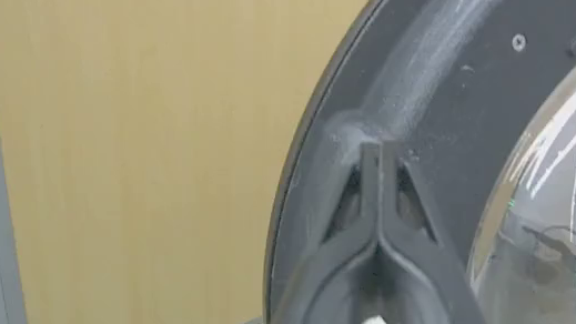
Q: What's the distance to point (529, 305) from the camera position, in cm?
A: It's about 24.6 centimeters away.
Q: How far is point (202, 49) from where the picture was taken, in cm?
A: 76.2 centimeters or so.
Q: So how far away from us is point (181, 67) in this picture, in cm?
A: It's about 75.1 centimeters away.
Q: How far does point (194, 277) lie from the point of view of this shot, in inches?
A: 34.1 inches from the camera.
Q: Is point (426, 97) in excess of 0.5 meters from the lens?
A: no
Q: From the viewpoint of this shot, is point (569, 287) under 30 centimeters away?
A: yes
